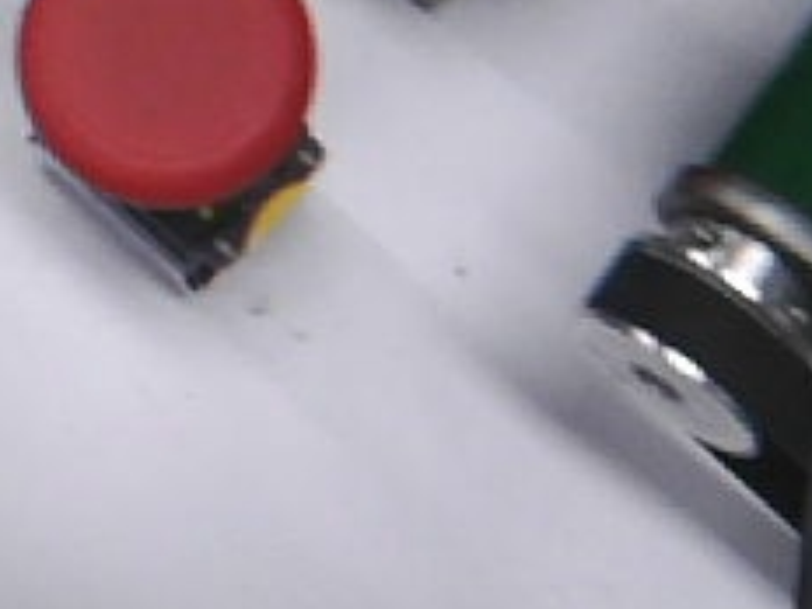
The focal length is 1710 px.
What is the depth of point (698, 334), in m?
0.21
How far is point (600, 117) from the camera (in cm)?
29.2
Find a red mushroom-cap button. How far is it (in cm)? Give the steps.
Pixel: (162, 29)
Edges: (19, 61), (313, 61)
Span in the image = 313 − 19 = 294 px
Real span ≈ 3.7 cm
Depth = focal length × real span ÷ span in the image = 1710 × 3.7 ÷ 294 = 21.5 cm
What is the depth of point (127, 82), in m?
0.21
